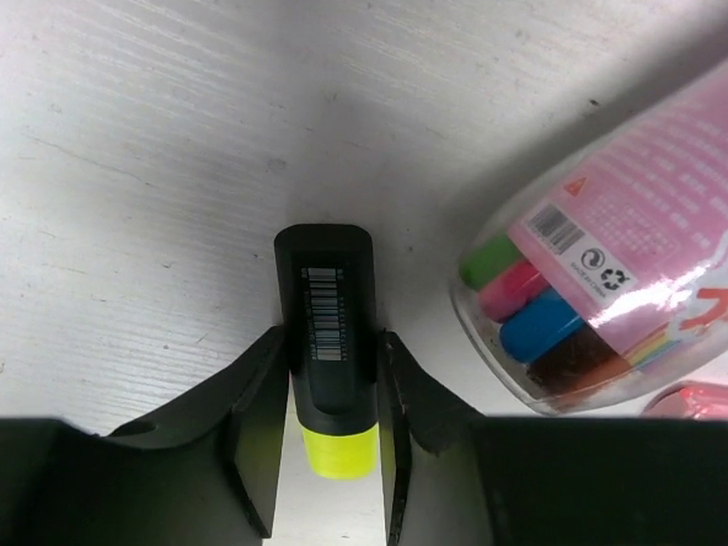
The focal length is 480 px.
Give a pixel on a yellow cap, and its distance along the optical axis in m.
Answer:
[341,454], 0.159 m

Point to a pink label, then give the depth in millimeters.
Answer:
[619, 230], 88 millimeters

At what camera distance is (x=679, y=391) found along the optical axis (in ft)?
0.562

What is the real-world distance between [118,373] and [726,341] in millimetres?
166

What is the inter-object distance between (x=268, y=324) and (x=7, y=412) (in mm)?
109

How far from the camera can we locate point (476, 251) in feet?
0.351

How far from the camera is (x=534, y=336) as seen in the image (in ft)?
0.315

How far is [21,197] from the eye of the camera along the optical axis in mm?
113

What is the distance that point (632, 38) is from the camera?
0.097 meters

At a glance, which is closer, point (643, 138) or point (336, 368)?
point (643, 138)

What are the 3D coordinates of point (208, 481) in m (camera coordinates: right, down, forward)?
(-0.022, 0.029, 0.066)

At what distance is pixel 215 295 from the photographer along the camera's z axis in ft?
0.449

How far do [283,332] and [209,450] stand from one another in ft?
0.236

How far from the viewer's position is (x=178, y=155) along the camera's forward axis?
0.108m

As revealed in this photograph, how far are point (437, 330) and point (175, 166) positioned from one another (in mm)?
88

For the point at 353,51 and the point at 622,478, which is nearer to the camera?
the point at 622,478

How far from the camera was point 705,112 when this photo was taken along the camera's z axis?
0.084 m

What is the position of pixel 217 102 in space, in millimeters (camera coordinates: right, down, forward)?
(-31, -36, 101)

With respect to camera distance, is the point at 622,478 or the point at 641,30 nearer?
the point at 622,478
